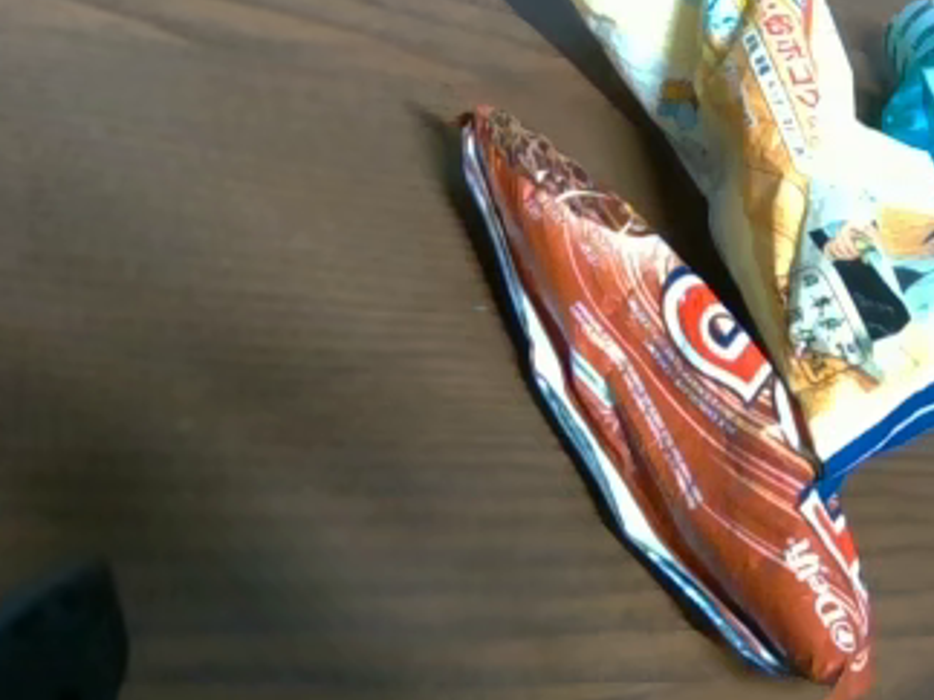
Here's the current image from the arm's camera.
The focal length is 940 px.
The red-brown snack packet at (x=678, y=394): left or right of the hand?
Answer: Right
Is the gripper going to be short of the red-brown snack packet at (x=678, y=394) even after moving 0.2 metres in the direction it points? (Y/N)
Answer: N
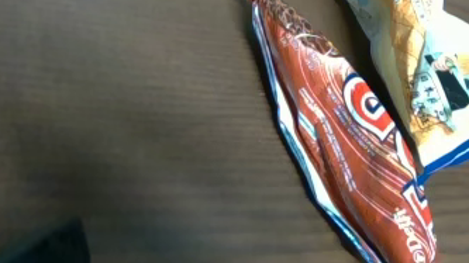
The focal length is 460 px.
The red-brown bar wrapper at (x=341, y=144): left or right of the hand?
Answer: Right
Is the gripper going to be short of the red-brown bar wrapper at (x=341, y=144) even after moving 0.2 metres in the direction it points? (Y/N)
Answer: N
